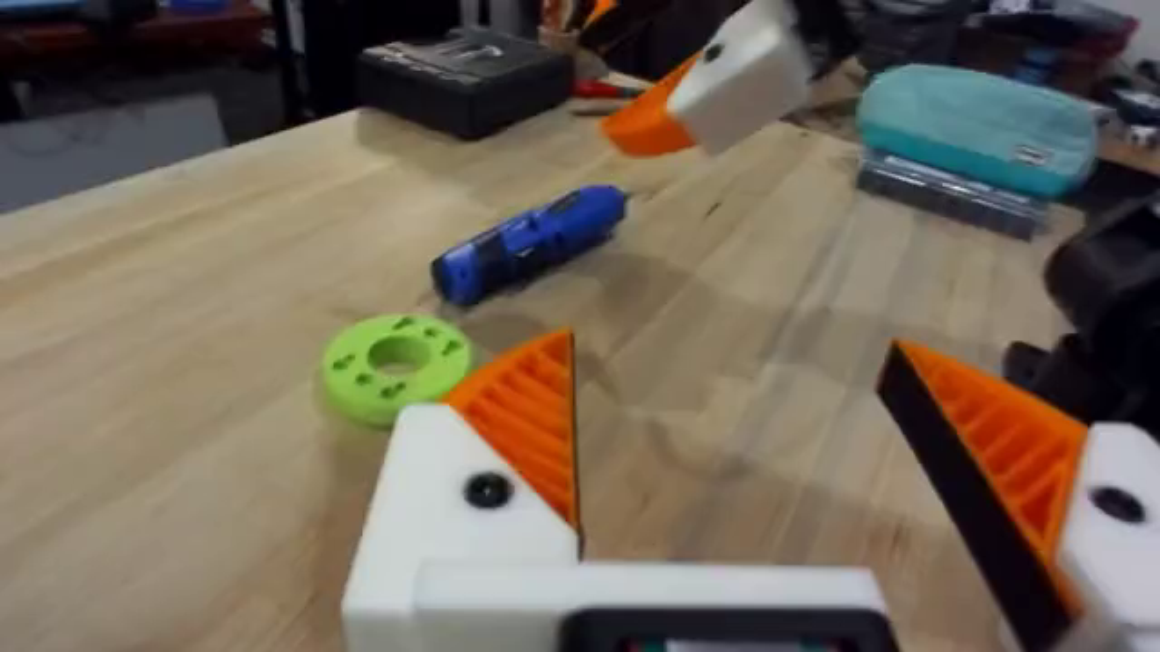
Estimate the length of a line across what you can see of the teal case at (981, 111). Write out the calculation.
Actual size ≈ 11.9 cm
Edges: (966, 175), (991, 74)
Size in the image = √((991 - 966)² + (175 - 74)²) = 104 px
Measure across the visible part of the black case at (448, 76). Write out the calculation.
Actual size ≈ 22.9 cm
Edges: (362, 54), (553, 104)
Size in the image = √((553 - 362)² + (104 - 54)²) = 197 px
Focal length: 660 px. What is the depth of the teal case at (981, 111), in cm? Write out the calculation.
Depth = focal length × actual size / size in the image = 660 × 11.9 / 104 = 75.5 cm
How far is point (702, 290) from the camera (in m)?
0.54
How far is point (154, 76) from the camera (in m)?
1.36
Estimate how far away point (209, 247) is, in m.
0.50
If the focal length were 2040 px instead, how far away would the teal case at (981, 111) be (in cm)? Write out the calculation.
Depth = focal length × actual size / size in the image = 2040 × 11.9 / 104 = 233.4 cm
